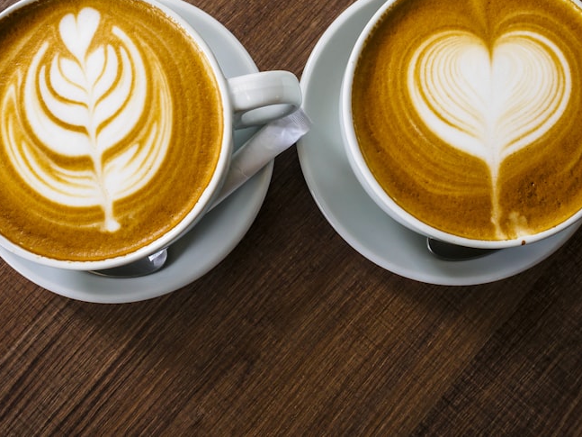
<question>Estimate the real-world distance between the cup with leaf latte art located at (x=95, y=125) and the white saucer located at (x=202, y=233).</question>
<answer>0.075 meters</answer>
